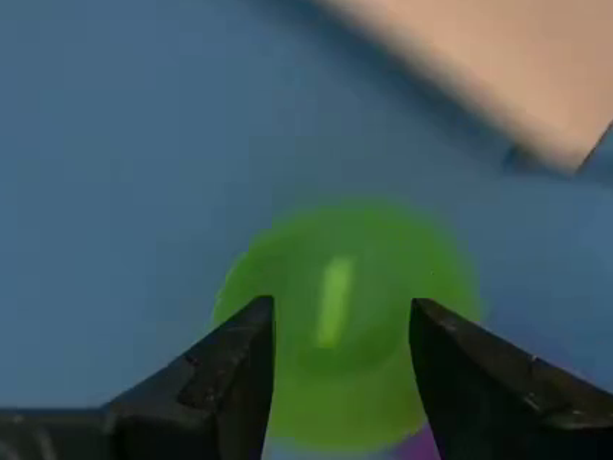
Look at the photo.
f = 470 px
How far away does the surface at 513,333 sit from the point where this was shot? Measure in inches. Approx. 9.9 inches.
How far is it from the surface at 339,440 over to the surface at 242,242? Measure in inches. Approx. 4.0 inches.
Say the depth of the surface at 230,164. Measure in inches. Approx. 8.8 inches.
Is the surface at 339,440 in excess of 20 inches from the lens? (Y/N) N.
